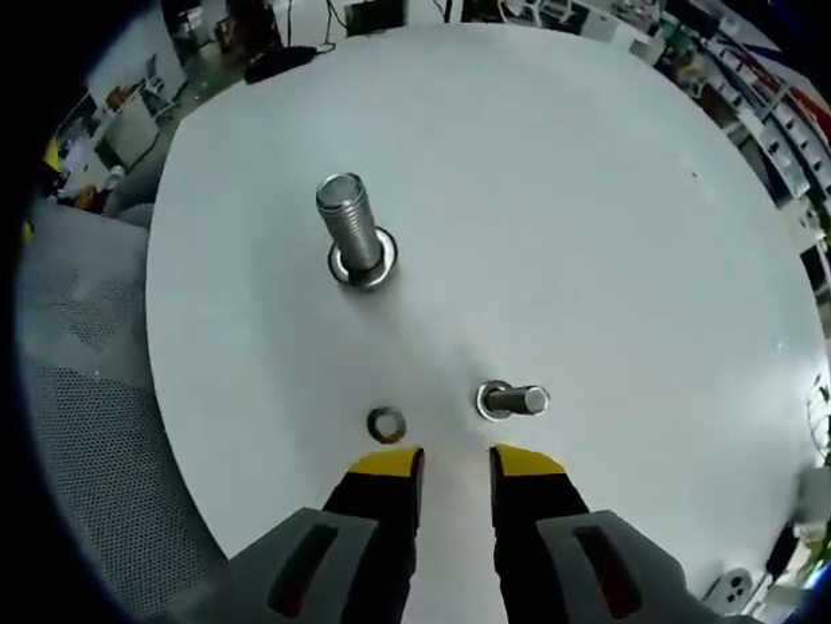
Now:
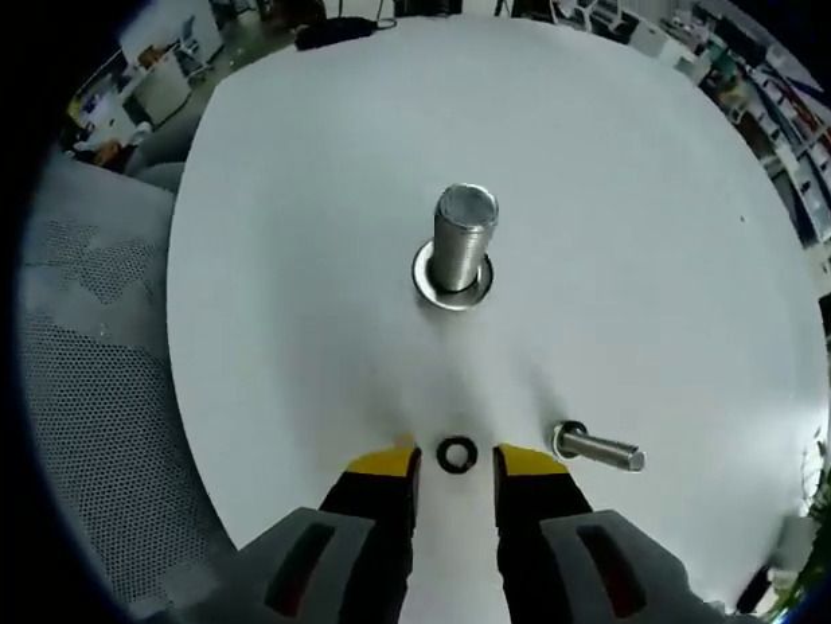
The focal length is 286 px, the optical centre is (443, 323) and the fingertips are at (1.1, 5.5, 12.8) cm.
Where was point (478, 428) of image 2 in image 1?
[409, 400]
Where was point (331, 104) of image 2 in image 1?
[280, 130]
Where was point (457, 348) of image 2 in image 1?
[380, 325]
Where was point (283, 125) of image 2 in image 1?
[239, 156]
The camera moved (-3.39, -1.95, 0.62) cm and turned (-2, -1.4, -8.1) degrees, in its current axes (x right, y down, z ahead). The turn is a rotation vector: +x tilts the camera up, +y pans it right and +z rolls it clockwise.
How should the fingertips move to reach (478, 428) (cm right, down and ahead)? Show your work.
Match in image 1: (409, 400)
Lens distortion: small
Corrected for the turn = (409, 400) rotated by (2, 1.4, 8.1) degrees = (407, 384)
Parallax in x = 407 - 478 = -71 px
Pixels from centre = 407 - 443 = -36 px
Depth = (focal length * move right - pixels from centre * move ahead) / parallax = (286 * (-3.39) - (-36) * 0.62) / (-71) = (-969.54 - (-22.32)) / (-71) = -947.22 / (-71) = 13.3 cm
Right of the camera ~ 1.7 cm
Down from the camera ~ 5.2 cm
From the fingertips = (right, down, depth) - fingertips = (1.7, 5.2, 13.3) - (1.1, 5.5, 12.8) = (0.6, -0.3, 0.5) cm
Between the fingers? maybe
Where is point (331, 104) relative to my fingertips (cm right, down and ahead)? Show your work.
Match in image 1: (280, 130)
Lens distortion: too large to triangulate
Depth ~ 17.5 cm
Right of the camera ~ -9.5 cm
Down from the camera ~ -18.6 cm
From the fingertips = (right, down, depth) - fingertips = (-9.5, -18.6, 17.5) - (1.1, 5.5, 12.8) = (-10.6, -24.1, 4.7) cm
Between the fingers? no
